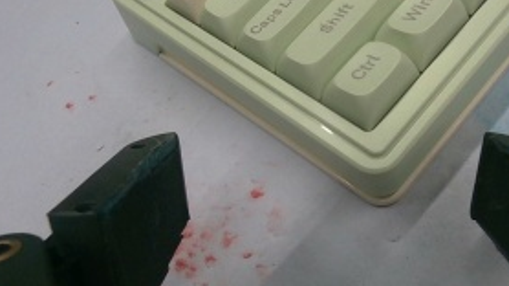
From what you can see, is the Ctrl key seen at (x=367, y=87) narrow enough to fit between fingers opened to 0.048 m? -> Yes.
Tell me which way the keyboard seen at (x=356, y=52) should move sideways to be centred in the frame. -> Left.
